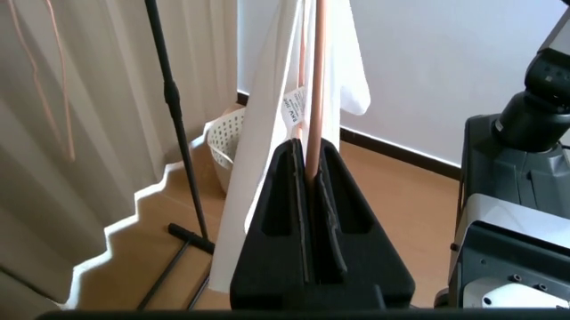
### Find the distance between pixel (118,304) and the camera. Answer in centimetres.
106.9 centimetres

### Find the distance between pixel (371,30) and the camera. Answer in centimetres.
121.0 centimetres

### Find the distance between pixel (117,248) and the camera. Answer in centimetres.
121.7 centimetres

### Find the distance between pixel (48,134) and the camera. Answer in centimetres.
80.0 centimetres

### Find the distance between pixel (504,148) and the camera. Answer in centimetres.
46.8 centimetres

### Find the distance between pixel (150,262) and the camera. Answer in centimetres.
118.3 centimetres

